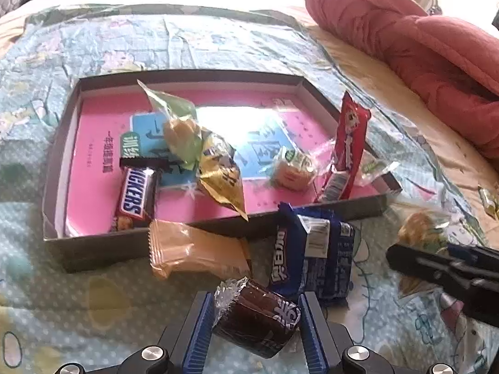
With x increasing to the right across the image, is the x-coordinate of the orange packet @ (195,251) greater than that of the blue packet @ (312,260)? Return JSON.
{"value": "no"}
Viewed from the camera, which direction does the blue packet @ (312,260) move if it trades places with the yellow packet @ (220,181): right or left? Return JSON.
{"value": "left"}
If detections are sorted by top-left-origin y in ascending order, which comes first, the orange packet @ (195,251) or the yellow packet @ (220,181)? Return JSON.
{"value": "the yellow packet"}
